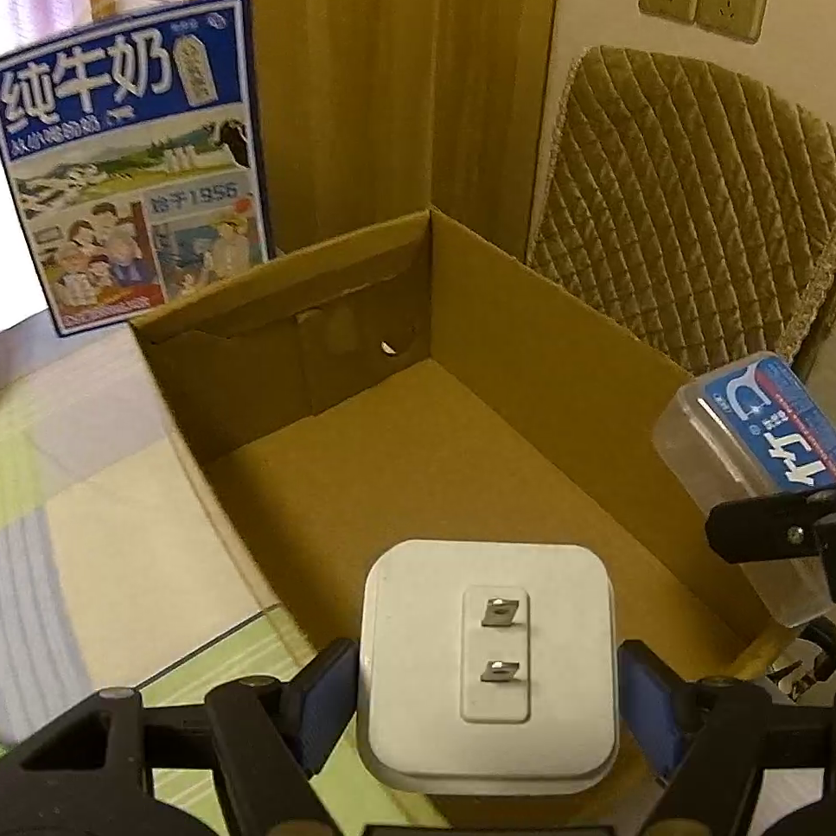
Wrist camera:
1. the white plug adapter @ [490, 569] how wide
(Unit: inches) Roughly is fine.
Approximately 2 in.
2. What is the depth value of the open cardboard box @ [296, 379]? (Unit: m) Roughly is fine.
Estimated at 0.41 m.
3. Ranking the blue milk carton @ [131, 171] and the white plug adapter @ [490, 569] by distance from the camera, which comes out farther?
Farther: the blue milk carton
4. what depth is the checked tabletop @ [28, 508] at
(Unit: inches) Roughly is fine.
It's about 15 in away.
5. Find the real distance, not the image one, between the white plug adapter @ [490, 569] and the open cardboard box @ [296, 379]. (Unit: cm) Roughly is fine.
31 cm or so.
